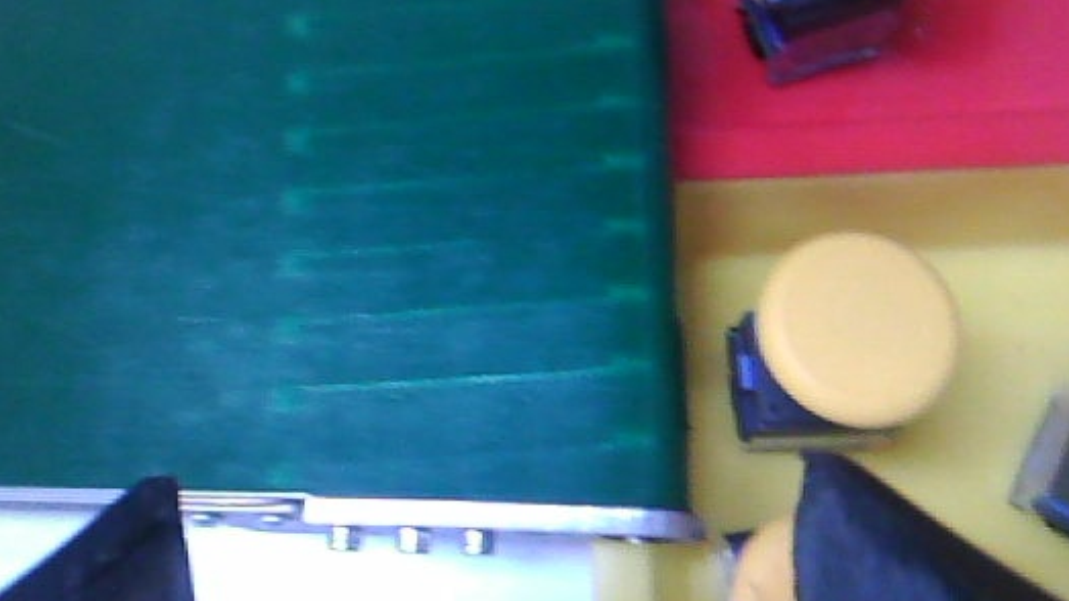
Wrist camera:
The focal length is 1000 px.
Would the yellow button at x=859, y=332 go between two walls 2.2 cm apart? (yes/no) -> No.
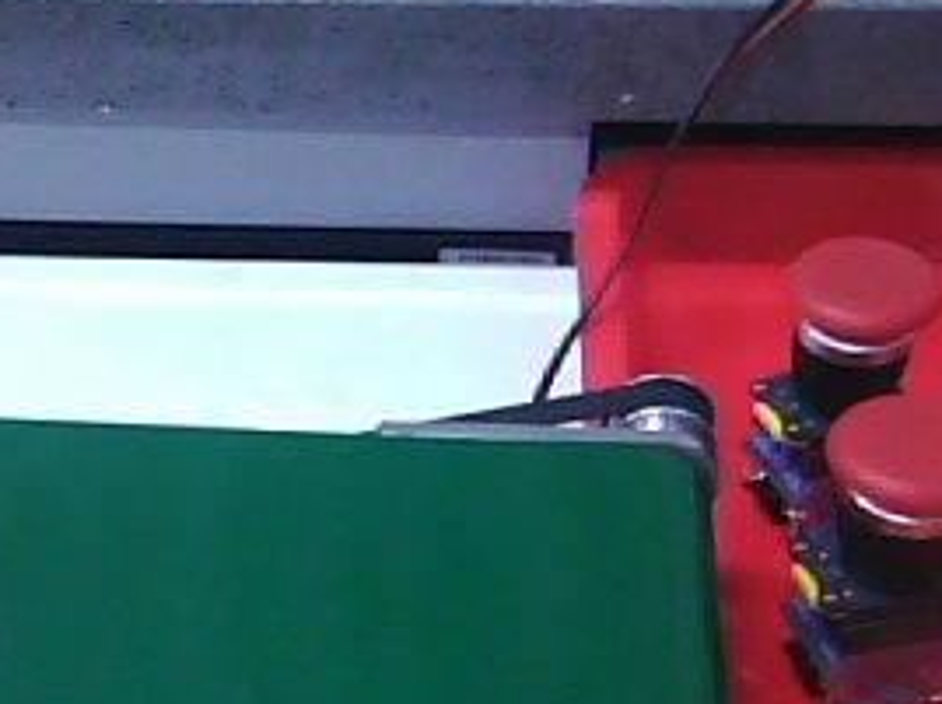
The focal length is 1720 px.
Would the red button at x=859, y=285 go between two walls 6.7 cm apart? (yes/no) -> Yes.
